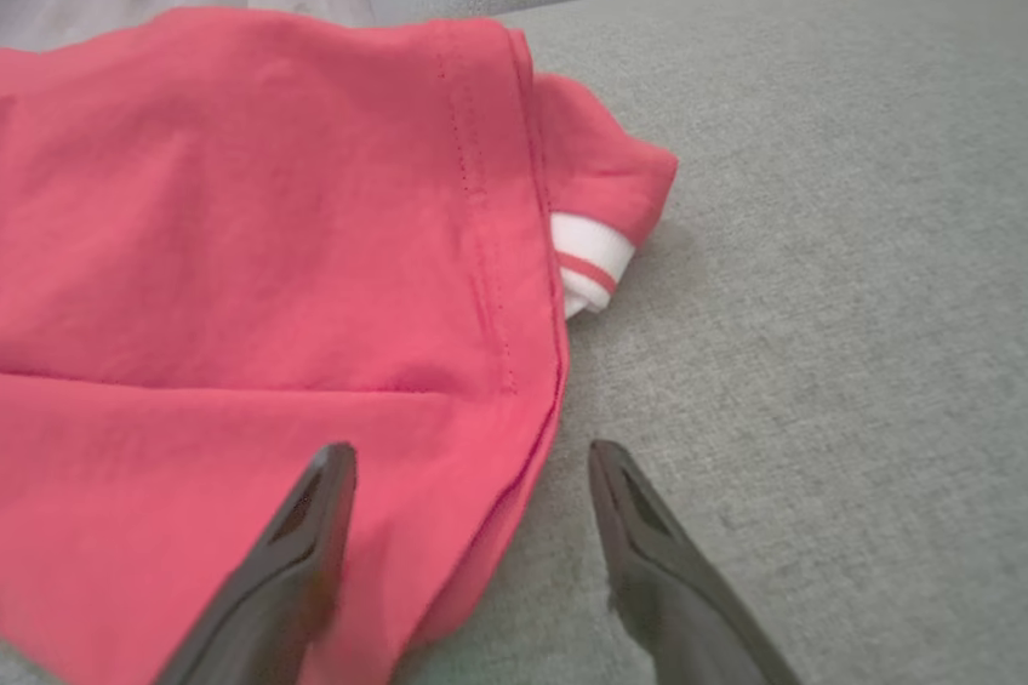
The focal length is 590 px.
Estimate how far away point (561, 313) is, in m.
0.128
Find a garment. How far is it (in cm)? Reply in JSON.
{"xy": [212, 253], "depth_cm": 13.8}
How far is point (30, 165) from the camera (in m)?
0.142
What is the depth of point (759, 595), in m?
0.109
